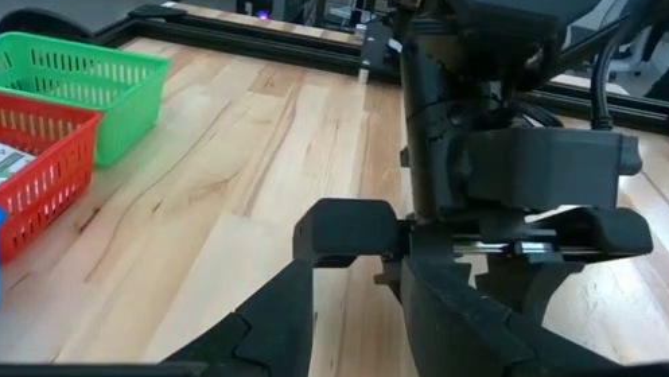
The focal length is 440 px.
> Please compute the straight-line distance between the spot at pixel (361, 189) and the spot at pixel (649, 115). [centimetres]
44 cm
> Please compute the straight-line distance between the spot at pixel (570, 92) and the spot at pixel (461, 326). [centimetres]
62 cm
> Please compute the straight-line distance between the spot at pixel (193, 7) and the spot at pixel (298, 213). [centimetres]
55 cm
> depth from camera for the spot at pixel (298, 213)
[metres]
0.33 m
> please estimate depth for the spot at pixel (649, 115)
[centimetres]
57 cm
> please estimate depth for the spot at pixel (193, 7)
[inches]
28 in
